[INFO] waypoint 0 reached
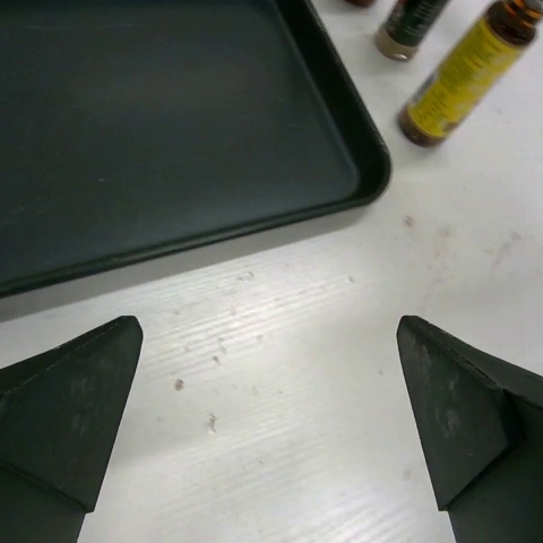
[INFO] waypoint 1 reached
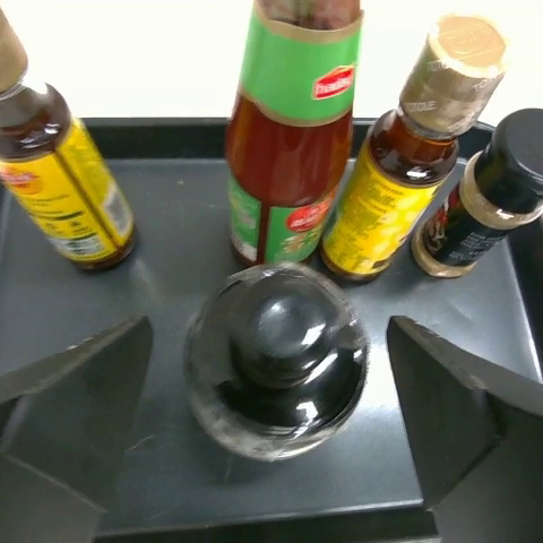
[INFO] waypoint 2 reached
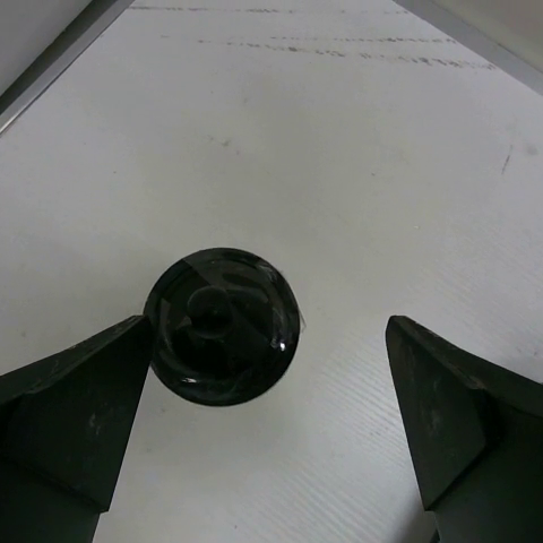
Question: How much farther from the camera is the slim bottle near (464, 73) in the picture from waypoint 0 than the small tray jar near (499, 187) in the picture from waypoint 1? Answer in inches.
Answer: 4 inches

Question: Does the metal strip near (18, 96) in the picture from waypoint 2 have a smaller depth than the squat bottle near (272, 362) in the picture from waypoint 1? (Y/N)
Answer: N

